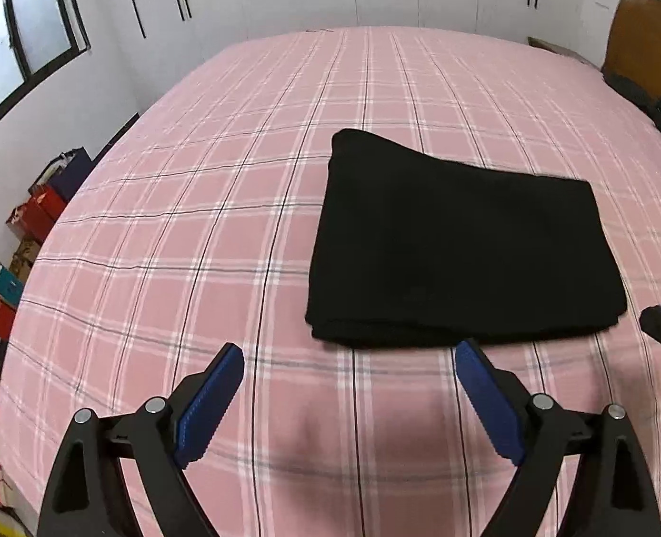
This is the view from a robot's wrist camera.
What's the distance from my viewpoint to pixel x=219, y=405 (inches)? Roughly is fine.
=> About 4 in.
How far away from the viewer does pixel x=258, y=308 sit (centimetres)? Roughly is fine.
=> I'd say 27 cm.
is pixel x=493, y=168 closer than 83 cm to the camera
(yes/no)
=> Yes
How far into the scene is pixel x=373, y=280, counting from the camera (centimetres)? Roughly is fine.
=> Its depth is about 22 cm.
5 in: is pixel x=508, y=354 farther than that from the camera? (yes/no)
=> Yes
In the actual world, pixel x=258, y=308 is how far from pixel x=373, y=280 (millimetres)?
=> It's about 117 mm.
